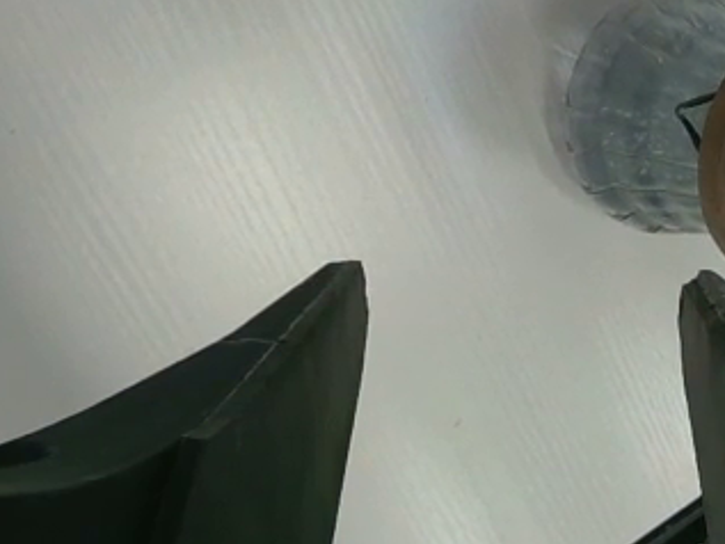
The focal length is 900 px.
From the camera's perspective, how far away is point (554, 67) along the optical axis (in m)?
0.346

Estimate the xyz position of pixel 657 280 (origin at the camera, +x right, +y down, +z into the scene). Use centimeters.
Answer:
(13.6, 0.4, 40.1)

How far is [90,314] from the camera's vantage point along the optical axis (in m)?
0.334

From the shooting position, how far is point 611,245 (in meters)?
0.387

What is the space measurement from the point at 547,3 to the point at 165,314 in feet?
0.606

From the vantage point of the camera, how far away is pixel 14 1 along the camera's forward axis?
288 millimetres

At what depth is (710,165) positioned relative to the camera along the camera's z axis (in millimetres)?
262

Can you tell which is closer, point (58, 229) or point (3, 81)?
point (3, 81)

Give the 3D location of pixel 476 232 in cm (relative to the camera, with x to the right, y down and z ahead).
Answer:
(4.7, -1.6, 36.5)

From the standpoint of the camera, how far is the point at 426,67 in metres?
0.332

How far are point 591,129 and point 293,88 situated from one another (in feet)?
0.369

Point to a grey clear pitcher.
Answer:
[648, 85]

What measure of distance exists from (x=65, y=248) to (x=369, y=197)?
0.350 ft

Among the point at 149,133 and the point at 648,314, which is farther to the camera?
the point at 648,314

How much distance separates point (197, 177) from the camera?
12.81 inches

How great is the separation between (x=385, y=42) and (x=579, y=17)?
8.1cm

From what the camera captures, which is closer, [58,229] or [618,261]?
[58,229]

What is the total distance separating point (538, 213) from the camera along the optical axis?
1.213 feet
